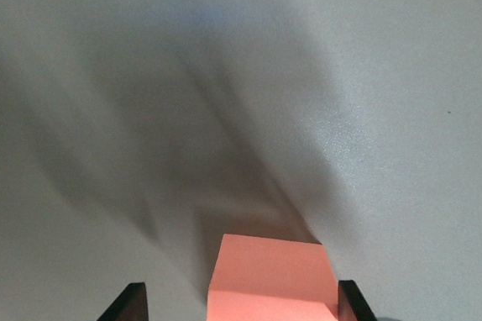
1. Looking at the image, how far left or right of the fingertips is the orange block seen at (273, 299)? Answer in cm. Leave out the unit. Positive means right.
1.4
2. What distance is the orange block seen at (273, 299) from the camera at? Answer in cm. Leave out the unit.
14.1
